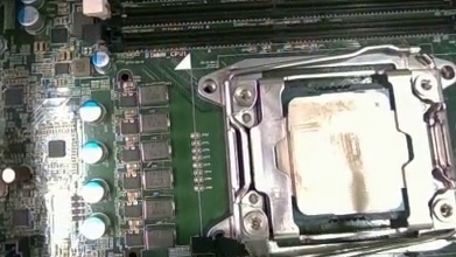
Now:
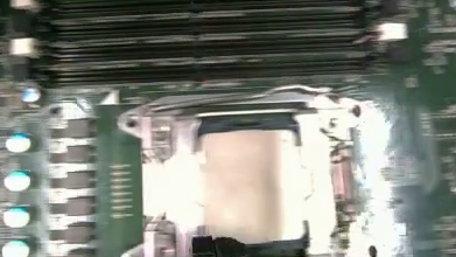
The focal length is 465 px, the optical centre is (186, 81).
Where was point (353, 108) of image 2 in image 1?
[445, 68]
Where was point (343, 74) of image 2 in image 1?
[430, 33]
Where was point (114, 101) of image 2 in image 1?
[189, 65]
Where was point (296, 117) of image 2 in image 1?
[387, 79]
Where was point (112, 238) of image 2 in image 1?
[194, 213]
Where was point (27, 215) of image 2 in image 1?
[101, 190]
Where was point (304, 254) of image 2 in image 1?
[404, 223]
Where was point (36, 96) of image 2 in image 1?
[105, 61]
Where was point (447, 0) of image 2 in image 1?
out of view
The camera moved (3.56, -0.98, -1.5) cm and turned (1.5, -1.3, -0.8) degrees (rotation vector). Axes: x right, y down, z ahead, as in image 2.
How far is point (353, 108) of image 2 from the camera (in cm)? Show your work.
Same point in image 1: (445, 68)
Lens distortion: small
With the camera's turn undone = (445, 68) rotated by (-1.5, 1.3, 0.8) degrees = (459, 84)
Parallax in x = 459 - 353 = 106 px
Pixels from centre = 459 - 186 = 273 px
Depth = (focal length · move right - pixels from centre · move ahead) / parallax = (465 · 3.56 - 273 · (-1.5)) / 106 = (1655.4 - (-409.5)) / 106 = 2064.9 / 106 = 19.5 cm
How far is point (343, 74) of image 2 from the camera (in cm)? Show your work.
Same point in image 1: (430, 33)
Lens distortion: small
With the camera's turn undone = (430, 33) rotated by (-1.5, 1.3, 0.8) degrees = (444, 48)
Parallax in x = 444 - 343 = 101 px
Pixels from centre = 444 - 186 = 258 px
Depth = (focal length · move right - pixels from centre · move ahead) / parallax = (465 · 3.56 - 258 · (-1.5)) / 101 = (1655.4 - (-387)) / 101 = 2042.4 / 101 = 20.2 cm
